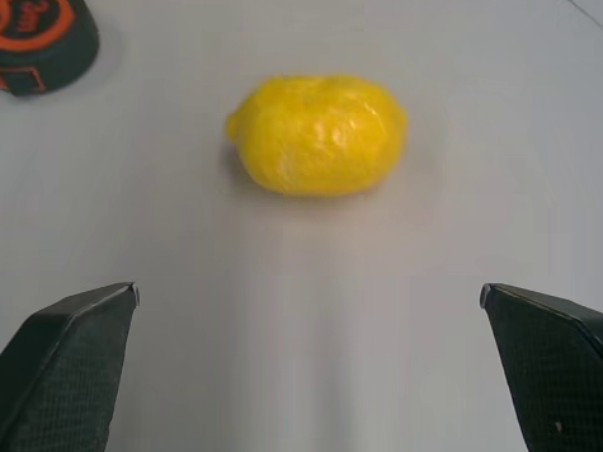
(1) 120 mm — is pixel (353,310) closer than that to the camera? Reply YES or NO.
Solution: NO
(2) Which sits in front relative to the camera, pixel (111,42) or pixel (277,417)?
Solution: pixel (277,417)
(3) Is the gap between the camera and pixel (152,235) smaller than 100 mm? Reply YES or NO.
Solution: NO
